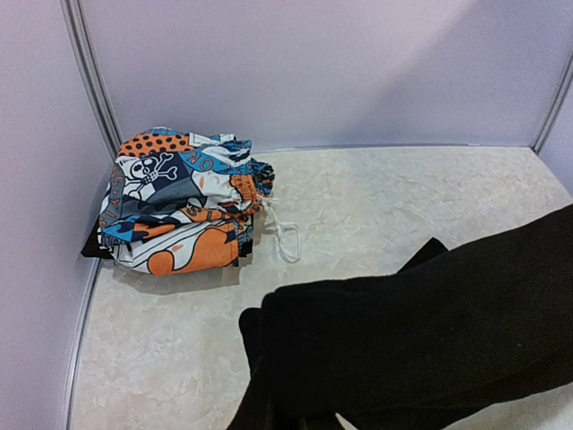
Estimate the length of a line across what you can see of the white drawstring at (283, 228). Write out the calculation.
True size ~ 4.0 cm
Edge pixels: (274, 231), (296, 224)
Apparent size = sqrt((296 - 274)**2 + (231 - 224)**2) = 23 px
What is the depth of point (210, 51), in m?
0.51
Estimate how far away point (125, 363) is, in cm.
34.6
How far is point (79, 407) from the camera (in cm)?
29.2
